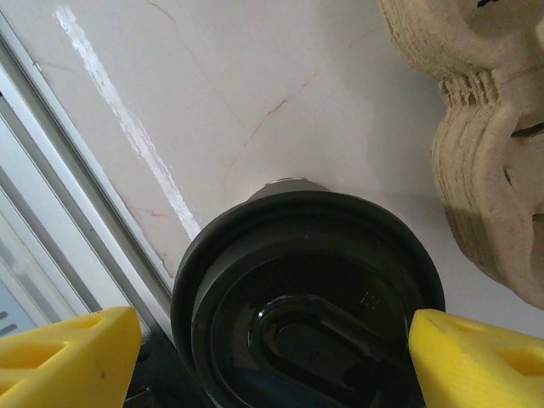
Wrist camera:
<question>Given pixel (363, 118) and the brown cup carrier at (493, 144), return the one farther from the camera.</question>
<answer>pixel (363, 118)</answer>
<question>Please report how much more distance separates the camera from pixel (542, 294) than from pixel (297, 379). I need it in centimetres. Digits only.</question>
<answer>4.1</answer>
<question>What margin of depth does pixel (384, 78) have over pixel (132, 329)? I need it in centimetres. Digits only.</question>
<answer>10.6</answer>
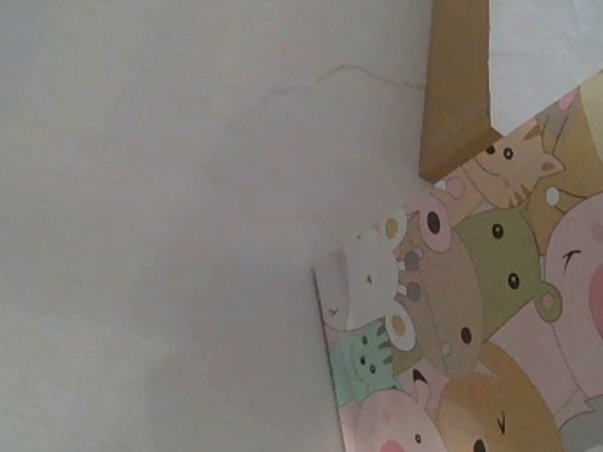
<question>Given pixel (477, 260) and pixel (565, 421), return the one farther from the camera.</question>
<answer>pixel (477, 260)</answer>
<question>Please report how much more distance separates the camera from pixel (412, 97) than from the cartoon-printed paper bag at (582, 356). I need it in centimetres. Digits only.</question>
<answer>21.6</answer>
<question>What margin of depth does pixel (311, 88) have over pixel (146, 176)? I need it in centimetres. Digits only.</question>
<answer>6.7</answer>
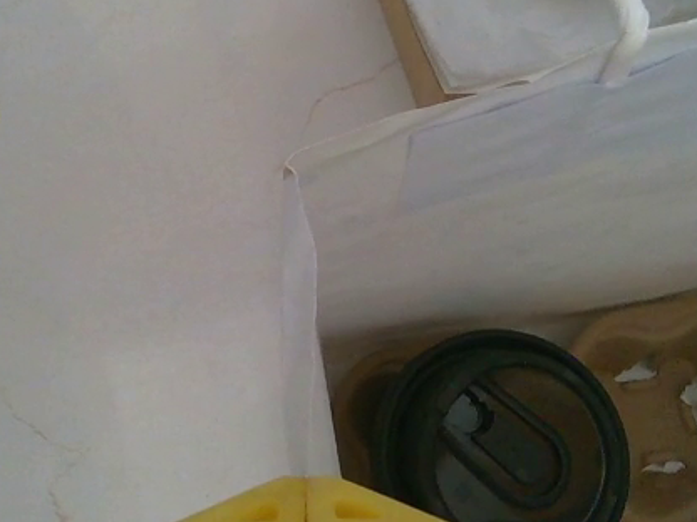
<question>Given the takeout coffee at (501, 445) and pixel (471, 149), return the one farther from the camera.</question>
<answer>takeout coffee at (501, 445)</answer>
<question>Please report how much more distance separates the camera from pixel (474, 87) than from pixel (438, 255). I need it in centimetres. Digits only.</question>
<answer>15.5</answer>
